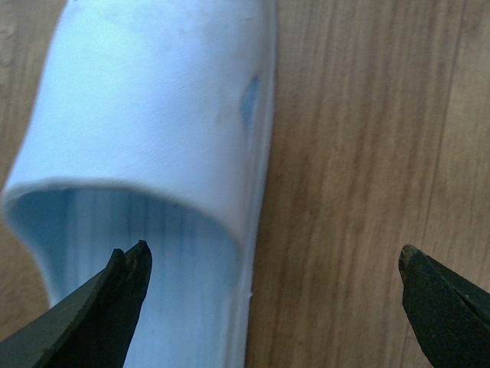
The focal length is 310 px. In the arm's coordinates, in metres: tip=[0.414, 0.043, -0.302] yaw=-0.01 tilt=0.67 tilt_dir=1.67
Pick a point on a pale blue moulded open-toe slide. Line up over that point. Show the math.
Pale blue moulded open-toe slide: pixel (147, 142)
Going straight down, the gripper lands at: (269, 246)
Gap right in the picture ≈ -0.032 m
Gap up in the picture ≈ 0.030 m
Picture right, in the arm's axes = (cos(yaw), sin(yaw)) = (cos(-0.01), sin(-0.01)) = (1.000, -0.010)
Picture up, in the arm's axes = (-sin(yaw), cos(yaw)) = (0.010, 1.000)
Move = gap right × picture right + gap up × picture up = -0.032 × (1.000, -0.010) + 0.030 × (0.010, 1.000) = (-0.032, 0.030) m
Target = tip + move = (0.414, 0.043) + (-0.032, 0.030) = (0.382, 0.073) m
Length of the move = √((-0.032)² + 0.030²) = 0.044 m
Lined up to begin with (within 0.02 m)? 0.044 ≥ 0.02, so no
